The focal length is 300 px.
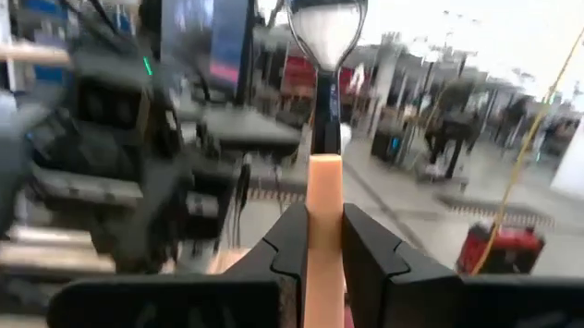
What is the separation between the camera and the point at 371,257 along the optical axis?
2.78 inches

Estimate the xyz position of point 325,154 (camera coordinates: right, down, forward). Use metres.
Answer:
(0.012, -0.003, 0.101)

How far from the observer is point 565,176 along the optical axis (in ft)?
14.384

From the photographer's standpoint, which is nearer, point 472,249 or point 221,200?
point 221,200

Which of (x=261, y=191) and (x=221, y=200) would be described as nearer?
(x=221, y=200)

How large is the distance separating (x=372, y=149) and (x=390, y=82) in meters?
1.143

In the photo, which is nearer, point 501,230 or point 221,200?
point 221,200

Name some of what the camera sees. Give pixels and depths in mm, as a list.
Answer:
- orange fork [324,117]: 104 mm

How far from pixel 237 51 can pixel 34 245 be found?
575mm

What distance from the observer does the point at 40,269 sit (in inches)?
16.15

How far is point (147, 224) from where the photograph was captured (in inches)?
6.59

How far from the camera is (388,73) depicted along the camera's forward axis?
4.905m

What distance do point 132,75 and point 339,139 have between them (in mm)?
168

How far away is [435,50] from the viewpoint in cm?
450.3

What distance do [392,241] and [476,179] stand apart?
5.403 m

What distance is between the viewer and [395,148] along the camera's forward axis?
14.966 feet

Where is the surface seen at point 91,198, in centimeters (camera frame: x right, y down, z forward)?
(-12.9, 2.2, 19.2)

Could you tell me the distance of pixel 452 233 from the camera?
2767 millimetres
